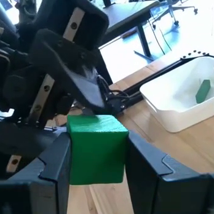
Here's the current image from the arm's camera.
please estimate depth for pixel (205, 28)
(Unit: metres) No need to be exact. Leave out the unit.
2.75

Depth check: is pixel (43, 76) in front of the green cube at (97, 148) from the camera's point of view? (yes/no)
no

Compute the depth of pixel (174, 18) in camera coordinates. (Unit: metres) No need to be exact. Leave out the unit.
3.33

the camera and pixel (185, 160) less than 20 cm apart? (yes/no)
no

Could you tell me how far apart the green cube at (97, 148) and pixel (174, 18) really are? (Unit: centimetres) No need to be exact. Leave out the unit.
368

